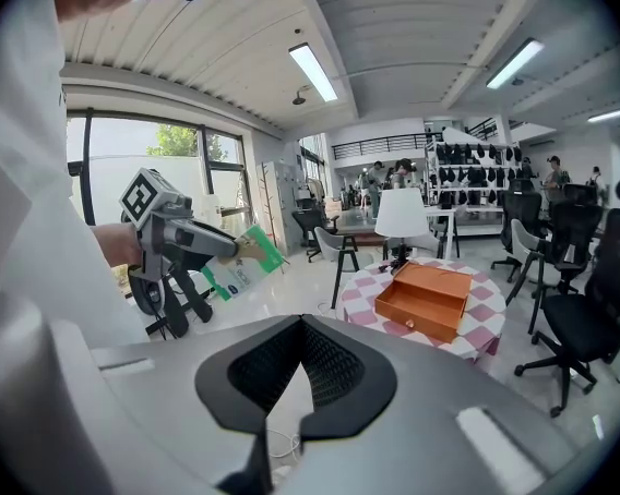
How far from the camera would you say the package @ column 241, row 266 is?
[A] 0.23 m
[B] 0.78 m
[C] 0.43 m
A
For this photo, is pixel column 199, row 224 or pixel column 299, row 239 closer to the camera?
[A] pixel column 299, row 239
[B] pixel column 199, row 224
B
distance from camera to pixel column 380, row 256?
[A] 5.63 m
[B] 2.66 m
B
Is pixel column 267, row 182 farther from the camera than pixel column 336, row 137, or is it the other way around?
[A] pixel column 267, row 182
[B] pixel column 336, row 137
B
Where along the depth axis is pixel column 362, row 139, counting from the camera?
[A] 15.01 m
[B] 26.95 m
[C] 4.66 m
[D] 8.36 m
C
